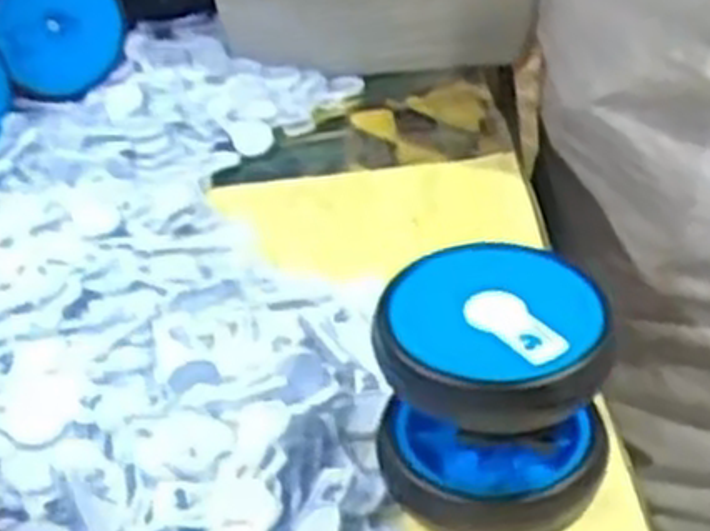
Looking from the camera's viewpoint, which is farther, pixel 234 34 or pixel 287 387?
pixel 234 34

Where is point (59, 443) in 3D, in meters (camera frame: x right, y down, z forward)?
(-0.179, 0.108, 0.801)

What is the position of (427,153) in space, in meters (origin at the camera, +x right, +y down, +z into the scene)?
(0.063, -0.097, 1.114)

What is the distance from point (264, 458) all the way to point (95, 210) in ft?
1.146

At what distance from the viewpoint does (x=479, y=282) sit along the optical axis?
725 mm

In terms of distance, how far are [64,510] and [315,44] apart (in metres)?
0.688

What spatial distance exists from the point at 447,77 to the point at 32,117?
389mm

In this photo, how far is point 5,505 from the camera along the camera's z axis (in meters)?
0.754

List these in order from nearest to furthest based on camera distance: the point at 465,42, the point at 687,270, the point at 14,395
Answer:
the point at 14,395
the point at 687,270
the point at 465,42

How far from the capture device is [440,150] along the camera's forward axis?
110.5cm

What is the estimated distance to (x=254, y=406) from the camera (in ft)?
2.630

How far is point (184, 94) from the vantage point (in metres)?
1.206

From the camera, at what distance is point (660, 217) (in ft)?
3.444

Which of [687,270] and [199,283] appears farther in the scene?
[687,270]

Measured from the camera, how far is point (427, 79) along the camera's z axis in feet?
4.154

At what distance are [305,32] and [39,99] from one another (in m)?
0.269

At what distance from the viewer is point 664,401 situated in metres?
1.241

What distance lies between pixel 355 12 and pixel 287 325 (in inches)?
18.71

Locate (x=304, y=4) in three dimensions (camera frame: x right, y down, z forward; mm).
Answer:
(-49, -250, 1226)

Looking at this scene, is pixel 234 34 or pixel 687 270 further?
pixel 234 34

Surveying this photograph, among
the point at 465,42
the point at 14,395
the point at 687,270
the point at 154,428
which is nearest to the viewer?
the point at 154,428

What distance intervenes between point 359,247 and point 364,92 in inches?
8.33

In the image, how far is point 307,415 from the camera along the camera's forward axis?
0.797m
